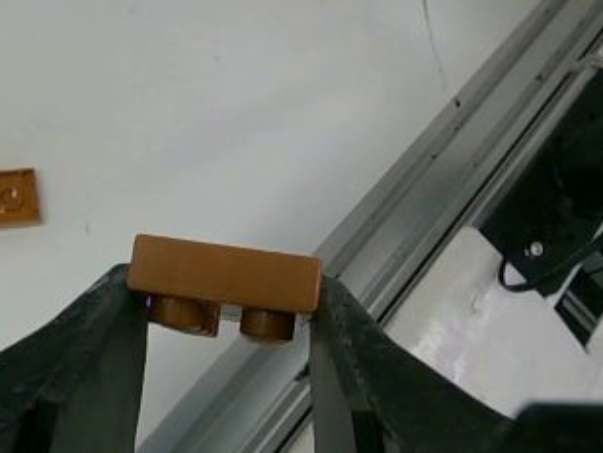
Operator: Depth difference? the point at (465, 104) vs. the point at (153, 276). Round it.
Robot: 46 cm
Operator: How far into the scene is the point at (8, 293), counting from the camera? Round it.
Robot: 42 cm
Operator: Camera distance of the point at (596, 325)? Round it.
Robot: 58 cm
Operator: Give the 3D distance separating the point at (153, 276) and the point at (59, 229). Round it.
Robot: 33 cm
Operator: Range to the point at (141, 256)? Round it.
Robot: 13 cm
Operator: What's the range from the camera to the point at (59, 229)? Round it.
Robot: 44 cm
Operator: is the point at (264, 198) closer than 20 cm to the camera
(yes/no)
Robot: no
